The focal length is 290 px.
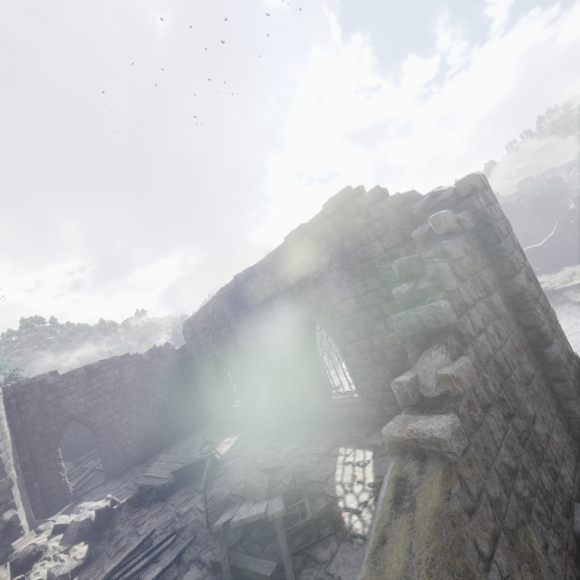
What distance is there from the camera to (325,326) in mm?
9812

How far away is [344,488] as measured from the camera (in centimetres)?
696

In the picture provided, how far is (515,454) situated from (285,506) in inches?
188

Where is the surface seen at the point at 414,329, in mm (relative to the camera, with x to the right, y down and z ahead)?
(1824, 577, 4246)

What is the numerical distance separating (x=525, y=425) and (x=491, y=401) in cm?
98

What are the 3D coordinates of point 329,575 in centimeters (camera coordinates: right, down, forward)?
(67, 484, 492)

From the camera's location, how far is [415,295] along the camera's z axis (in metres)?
4.63

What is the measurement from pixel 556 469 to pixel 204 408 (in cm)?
1884

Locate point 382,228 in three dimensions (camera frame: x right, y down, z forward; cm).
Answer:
(244, -161, 762)

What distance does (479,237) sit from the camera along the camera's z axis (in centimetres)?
591

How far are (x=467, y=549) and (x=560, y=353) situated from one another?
4.61m

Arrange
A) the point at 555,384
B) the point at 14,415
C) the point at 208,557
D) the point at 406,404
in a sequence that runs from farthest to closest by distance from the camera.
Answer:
the point at 14,415 → the point at 208,557 → the point at 555,384 → the point at 406,404

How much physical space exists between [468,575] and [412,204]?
6509 mm

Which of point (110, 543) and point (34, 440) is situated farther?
point (34, 440)

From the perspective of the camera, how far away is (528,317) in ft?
18.5

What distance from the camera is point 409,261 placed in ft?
16.2

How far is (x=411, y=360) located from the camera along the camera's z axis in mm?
4402

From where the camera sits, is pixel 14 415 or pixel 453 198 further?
pixel 14 415

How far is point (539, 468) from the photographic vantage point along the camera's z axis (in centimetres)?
423

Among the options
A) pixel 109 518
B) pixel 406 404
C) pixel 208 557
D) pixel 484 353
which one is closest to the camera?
pixel 406 404

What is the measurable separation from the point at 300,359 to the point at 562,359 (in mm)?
7603

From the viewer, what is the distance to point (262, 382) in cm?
1281

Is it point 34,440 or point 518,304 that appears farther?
point 34,440
